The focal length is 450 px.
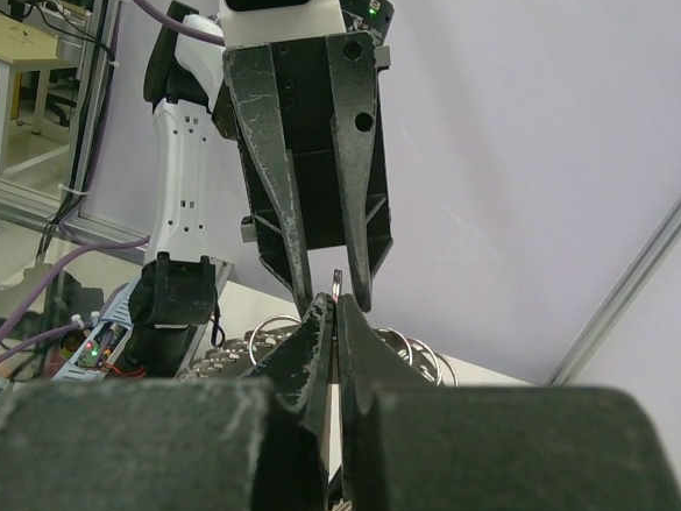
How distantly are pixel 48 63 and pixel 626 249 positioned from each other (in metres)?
2.122

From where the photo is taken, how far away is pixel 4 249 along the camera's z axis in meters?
0.706

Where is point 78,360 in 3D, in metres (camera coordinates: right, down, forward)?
(-0.303, 0.121, 0.521)

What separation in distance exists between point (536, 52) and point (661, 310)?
0.503 metres

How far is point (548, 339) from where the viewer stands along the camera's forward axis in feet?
3.087

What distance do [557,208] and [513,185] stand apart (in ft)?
0.320

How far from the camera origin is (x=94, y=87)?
68.9cm

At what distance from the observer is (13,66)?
1680 mm

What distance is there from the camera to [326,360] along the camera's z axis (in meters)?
0.094

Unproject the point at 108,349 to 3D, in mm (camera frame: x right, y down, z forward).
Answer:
(-285, 116, 555)

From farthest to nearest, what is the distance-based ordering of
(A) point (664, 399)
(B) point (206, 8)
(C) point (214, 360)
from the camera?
(A) point (664, 399)
(B) point (206, 8)
(C) point (214, 360)

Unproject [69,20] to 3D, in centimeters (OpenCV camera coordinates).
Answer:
(-38.8, -33.7, 63.8)

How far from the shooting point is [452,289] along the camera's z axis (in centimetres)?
88.6

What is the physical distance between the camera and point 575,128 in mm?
764

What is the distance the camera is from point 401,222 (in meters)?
0.825

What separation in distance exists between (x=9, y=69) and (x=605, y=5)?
1.952m

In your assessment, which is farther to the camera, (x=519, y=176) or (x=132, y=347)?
(x=519, y=176)

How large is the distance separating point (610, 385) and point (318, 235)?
845 mm

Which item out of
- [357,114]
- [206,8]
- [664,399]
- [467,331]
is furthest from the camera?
[467,331]

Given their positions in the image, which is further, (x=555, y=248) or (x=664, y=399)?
(x=555, y=248)

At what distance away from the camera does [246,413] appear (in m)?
0.033

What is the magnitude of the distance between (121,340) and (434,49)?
62.2 centimetres

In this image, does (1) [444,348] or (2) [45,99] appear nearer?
(1) [444,348]
